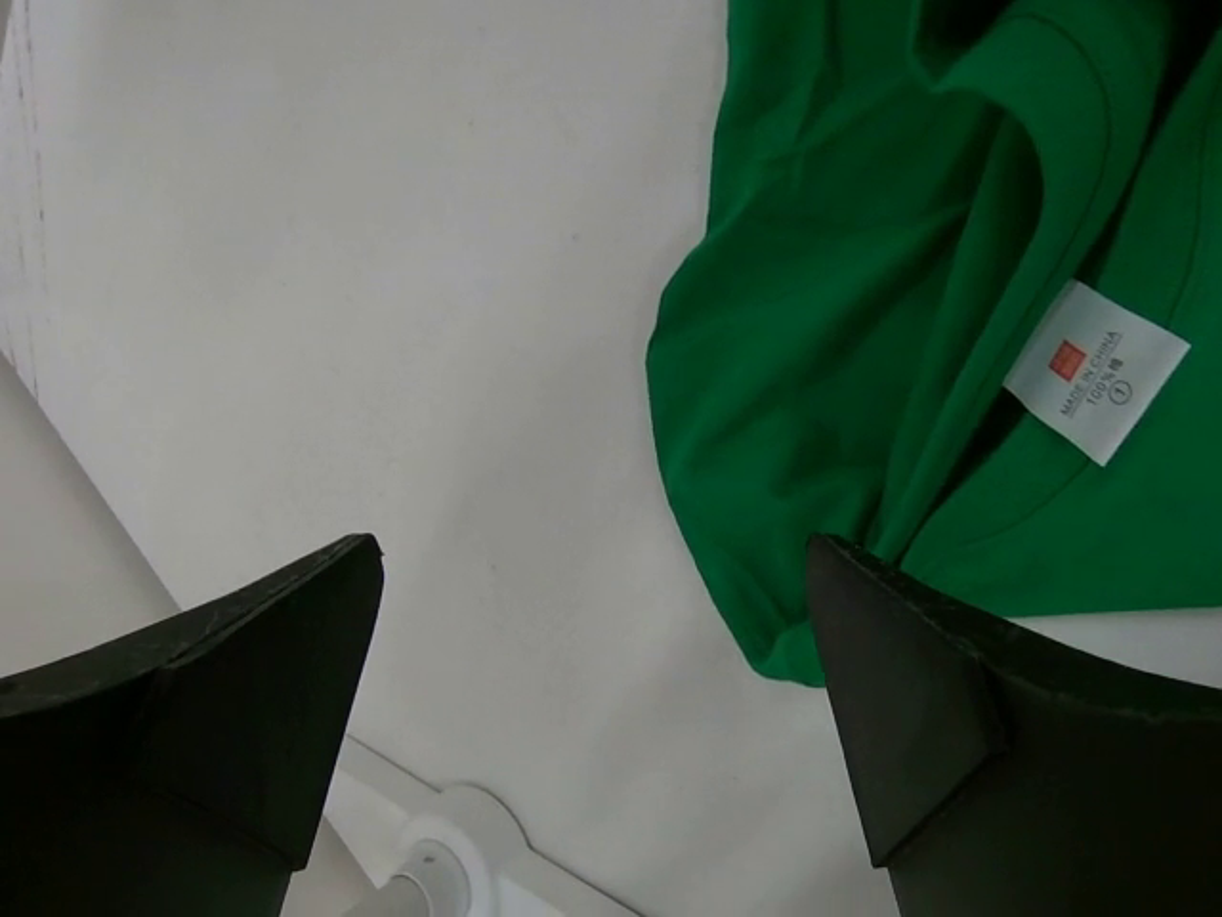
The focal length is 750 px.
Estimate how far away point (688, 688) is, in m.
0.275
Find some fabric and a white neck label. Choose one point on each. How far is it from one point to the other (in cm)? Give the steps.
Fabric: pixel (927, 161), depth ~ 21.0 cm
White neck label: pixel (1093, 367), depth ~ 16.4 cm
Gap across the image ~ 6.7 cm
Depth gap = 21.0 - 16.4 = 4.6 cm
Straight-line distance = sqrt(gap across the image**2 + depth gap**2) = sqrt(6.7**2 + 4.6**2) = 8.1 cm
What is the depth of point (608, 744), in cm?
29.7
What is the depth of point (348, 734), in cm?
38.0
